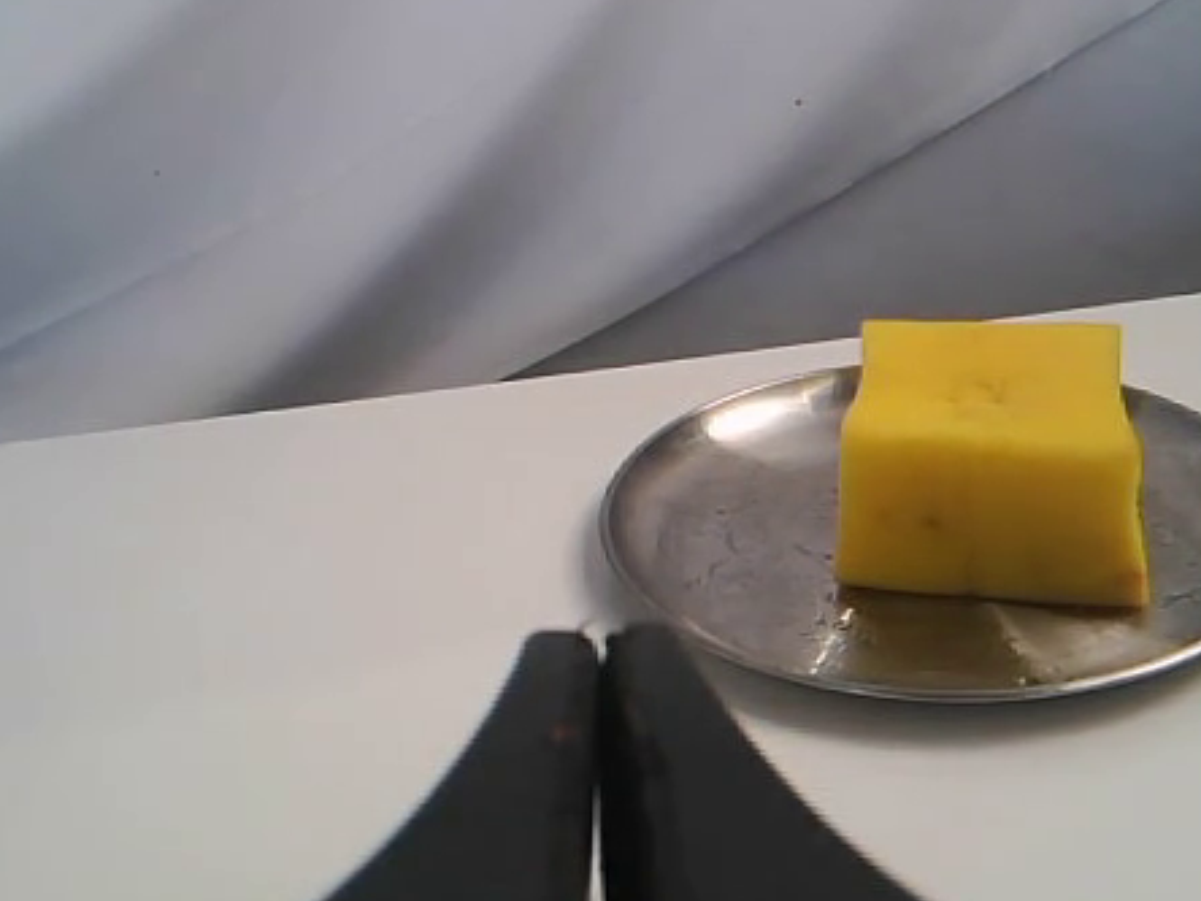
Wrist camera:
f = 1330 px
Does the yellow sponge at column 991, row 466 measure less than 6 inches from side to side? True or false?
true
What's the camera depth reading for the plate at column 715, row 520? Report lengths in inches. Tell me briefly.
Depth: 17.1 inches.
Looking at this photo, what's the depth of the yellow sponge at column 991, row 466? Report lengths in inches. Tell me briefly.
Roughly 14.0 inches.
